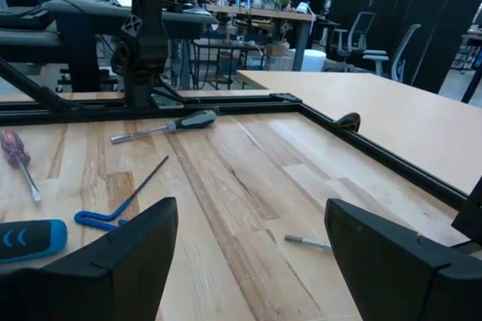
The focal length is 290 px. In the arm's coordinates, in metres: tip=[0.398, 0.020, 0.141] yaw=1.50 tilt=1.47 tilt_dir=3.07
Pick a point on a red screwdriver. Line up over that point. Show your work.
Red screwdriver: at (17, 156)
Where the gripper would land: below the picture
Error right in the picture ≈ -0.290 m
Error up in the picture ≈ 0.264 m
Picture right, in the arm's axes = (cos(yaw), sin(yaw)) = (cos(1.50), sin(1.50)) = (0.071, 0.997)
Picture up, in the arm's axes = (-sin(yaw), cos(yaw)) = (-0.997, 0.071)
Move = error right * picture right + error up * picture up = -0.290 * (0.071, 0.997) + 0.264 * (-0.997, 0.071) = (-0.284, -0.270) m
New position = tip + move = (0.398, 0.020) + (-0.284, -0.270) = (0.114, -0.250) m
Length of the move = sqrt((-0.284)^2 + (-0.270)^2) = 0.392 m
Lined up to begin with (within 0.02 m)? 0.392 >= 0.02, so no
